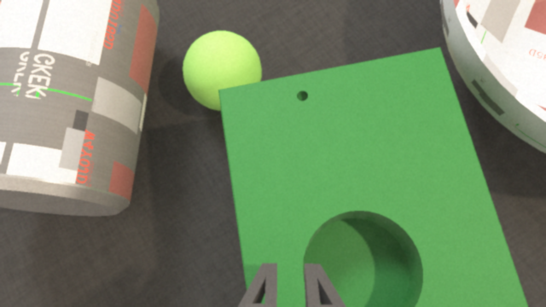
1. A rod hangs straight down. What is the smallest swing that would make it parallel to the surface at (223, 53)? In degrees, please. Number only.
79
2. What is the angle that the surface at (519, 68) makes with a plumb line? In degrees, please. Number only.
90
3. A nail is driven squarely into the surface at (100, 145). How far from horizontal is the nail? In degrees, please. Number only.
28
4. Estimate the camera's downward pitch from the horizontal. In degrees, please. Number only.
72
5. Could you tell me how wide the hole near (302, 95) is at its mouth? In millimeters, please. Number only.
4
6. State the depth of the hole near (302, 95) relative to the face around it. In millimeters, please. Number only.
3
